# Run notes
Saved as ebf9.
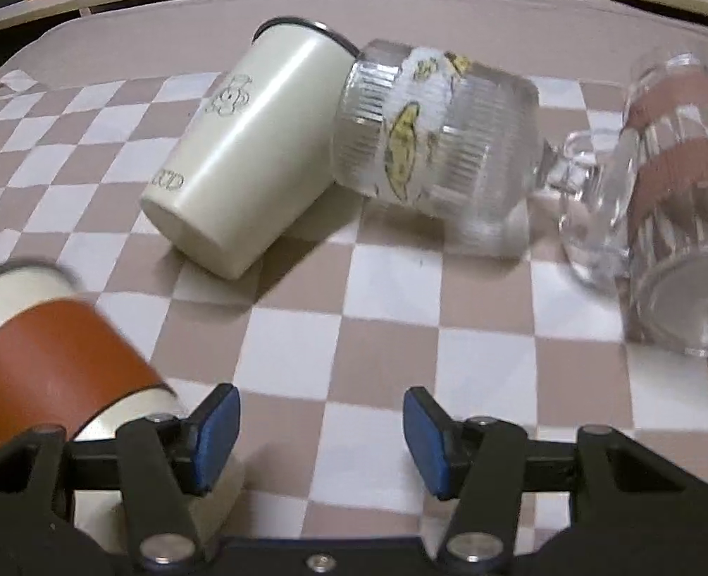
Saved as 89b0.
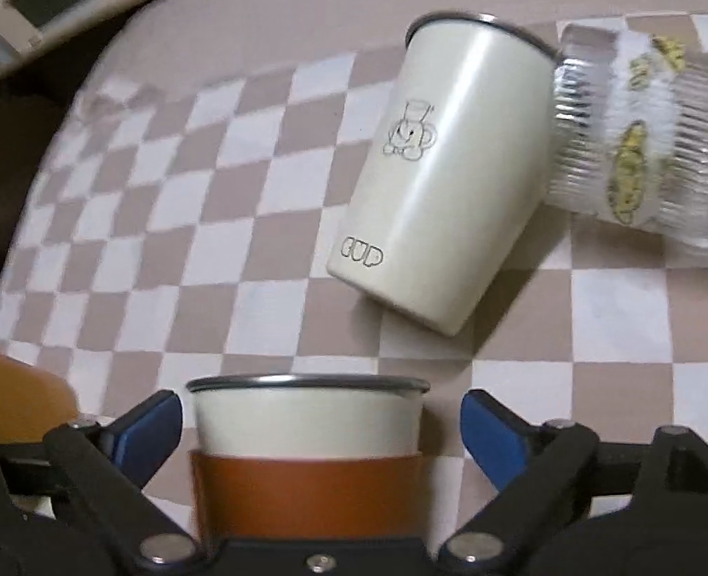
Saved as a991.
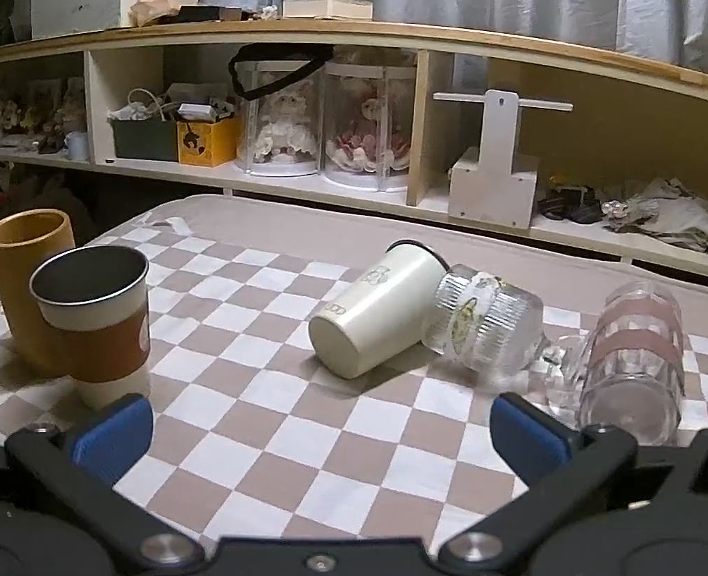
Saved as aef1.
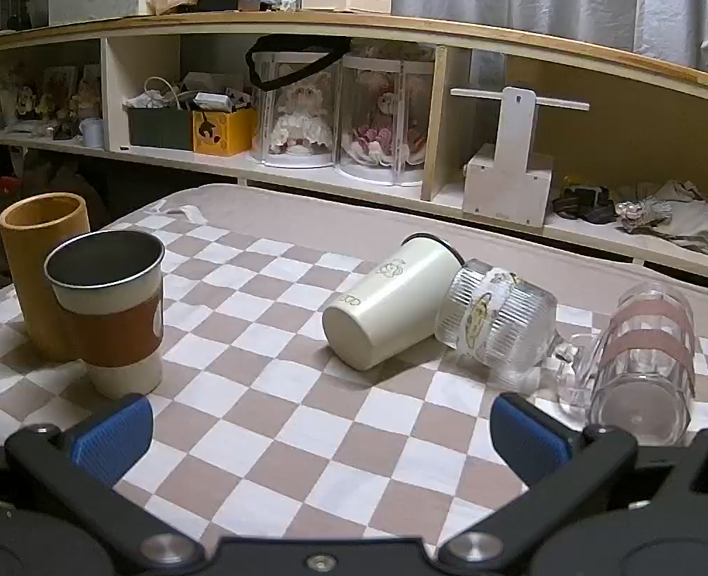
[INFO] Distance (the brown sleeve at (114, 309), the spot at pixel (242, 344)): 13.7cm.
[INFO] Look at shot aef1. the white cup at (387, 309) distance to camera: 38.6cm.
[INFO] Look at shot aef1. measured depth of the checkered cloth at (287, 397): 37.3cm.
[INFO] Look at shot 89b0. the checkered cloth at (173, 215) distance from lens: 30.9cm.
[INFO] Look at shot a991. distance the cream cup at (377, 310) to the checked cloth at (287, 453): 12.5cm.
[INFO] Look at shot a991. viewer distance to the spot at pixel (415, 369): 41.8cm.
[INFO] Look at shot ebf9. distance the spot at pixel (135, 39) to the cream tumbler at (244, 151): 42.4cm.
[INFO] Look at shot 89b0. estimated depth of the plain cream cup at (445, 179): 17.1cm.
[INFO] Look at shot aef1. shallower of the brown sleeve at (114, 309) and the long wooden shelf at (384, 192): The brown sleeve.
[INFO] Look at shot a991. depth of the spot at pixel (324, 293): 51.4cm.
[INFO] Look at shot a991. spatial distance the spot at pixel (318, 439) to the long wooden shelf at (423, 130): 57.3cm.
